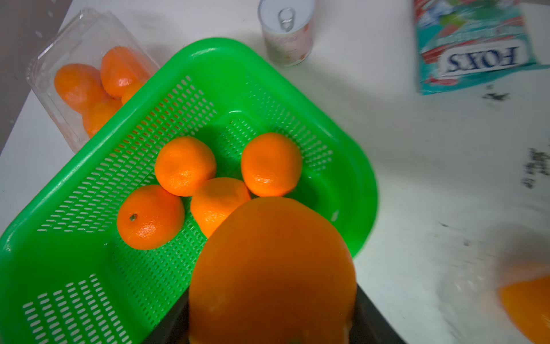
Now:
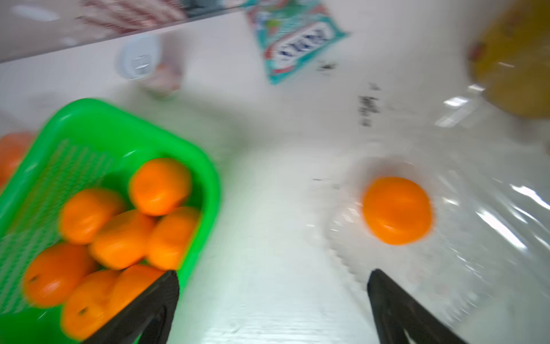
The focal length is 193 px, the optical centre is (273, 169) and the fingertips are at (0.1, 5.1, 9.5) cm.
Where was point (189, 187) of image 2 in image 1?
[298, 178]
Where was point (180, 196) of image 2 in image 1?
[291, 186]
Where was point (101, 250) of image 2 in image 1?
[200, 214]
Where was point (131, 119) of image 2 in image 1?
[277, 79]
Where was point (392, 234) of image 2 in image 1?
out of view
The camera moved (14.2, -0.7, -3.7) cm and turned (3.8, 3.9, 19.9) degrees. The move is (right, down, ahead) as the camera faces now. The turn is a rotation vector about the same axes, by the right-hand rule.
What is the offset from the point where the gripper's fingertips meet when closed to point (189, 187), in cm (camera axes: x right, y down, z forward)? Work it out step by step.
Same point in image 1: (298, 178)
Lens distortion: small
With the camera's turn undone = (298, 178) rotated by (-3.8, -3.9, -19.9) degrees = (289, 184)
Shift in x = 289 − 189 = 100 px
Pixels from centre = 289 − 273 = 16 px
Depth = (focal length × move right − pixels from centre × move ahead) ÷ shift = (193 × 14.2 − 16 × (-3.7)) ÷ 100 = (2740.6 − (-59.2)) ÷ 100 = 2799.8 ÷ 100 = 28.0 cm
Right of the camera ≈ -12.2 cm
Down from the camera ≈ 2.4 cm
Offset = (right, down, depth) − fingertips = (-12.2, 2.4, 28.0) − (0.1, 5.1, 9.5) = (-12.3, -2.7, 18.5) cm
Would the fingertips close on that exact spot? no
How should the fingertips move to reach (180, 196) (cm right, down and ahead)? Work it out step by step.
Same point in image 1: (291, 186)
Lens distortion: small
With the camera's turn undone = (291, 186) rotated by (-3.8, -3.9, -19.9) degrees = (285, 194)
Shift in x = 285 − 180 = 105 px
Pixels from centre = 285 − 273 = 12 px
Depth = (focal length × move right − pixels from centre × move ahead) ÷ shift = (193 × 14.2 − 12 × (-3.7)) ÷ 105 = (2740.6 − (-44.4)) ÷ 105 = 2785 ÷ 105 = 26.5 cm
Right of the camera ≈ -12.8 cm
Down from the camera ≈ 3.4 cm
Offset = (right, down, depth) − fingertips = (-12.8, 3.4, 26.5) − (0.1, 5.1, 9.5) = (-12.9, -1.7, 17.0) cm
Would the fingertips close on that exact spot? no
